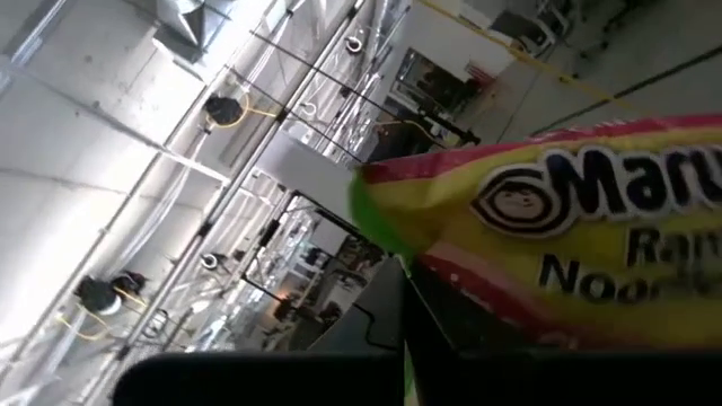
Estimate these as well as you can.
- what is distance of pixel (76, 91) to the camera
- 7.0 feet
- Between pixel (675, 27) and pixel (282, 63), which is further from where the shot was taken?
- Pixel (282, 63)
- What's the z-distance of pixel (28, 296) from the camera?
- 9.0 feet
